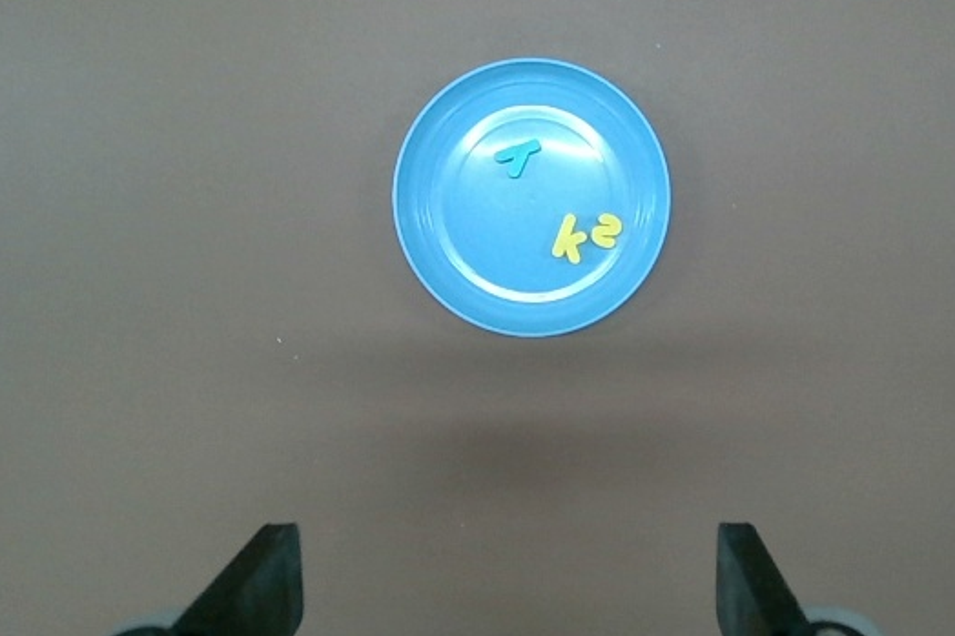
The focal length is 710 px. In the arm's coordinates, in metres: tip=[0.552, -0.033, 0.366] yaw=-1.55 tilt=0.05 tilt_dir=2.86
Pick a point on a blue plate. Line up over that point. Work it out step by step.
Blue plate: at (533, 192)
Spot straight below the gripper: (549, 289)
Offset right in the image ~ -0.011 m
Offset up in the image ~ 0.072 m
Image right, in the arm's axes = (cos(yaw), sin(yaw)) = (cos(-1.55), sin(-1.55)) = (0.021, -1.000)
Image up, in the arm's axes = (-sin(yaw), cos(yaw)) = (1.000, 0.021)
Move = offset right * image right + offset up * image up = -0.011 * (0.021, -1.000) + 0.072 * (1.000, 0.021) = (0.072, 0.013) m
New position = tip + move = (0.552, -0.033) + (0.072, 0.013) = (0.624, -0.020) m
Distance to move = sqrt(0.072**2 + 0.013**2) = 0.073 m
Already lined up (within 0.02 m)? 0.073 >= 0.02, so no
